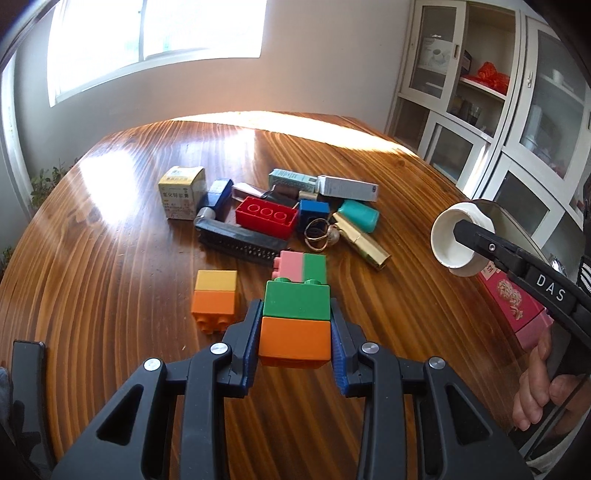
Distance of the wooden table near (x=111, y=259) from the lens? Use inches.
Around 7.7 in

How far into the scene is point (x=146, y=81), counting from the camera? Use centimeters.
Around 77.5 cm

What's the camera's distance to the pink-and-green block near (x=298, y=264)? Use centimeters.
Around 18.4 cm

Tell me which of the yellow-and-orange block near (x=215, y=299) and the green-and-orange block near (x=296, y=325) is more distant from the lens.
The yellow-and-orange block

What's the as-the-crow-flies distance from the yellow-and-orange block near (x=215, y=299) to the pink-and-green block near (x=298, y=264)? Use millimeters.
Around 71 mm

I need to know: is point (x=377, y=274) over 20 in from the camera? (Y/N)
N

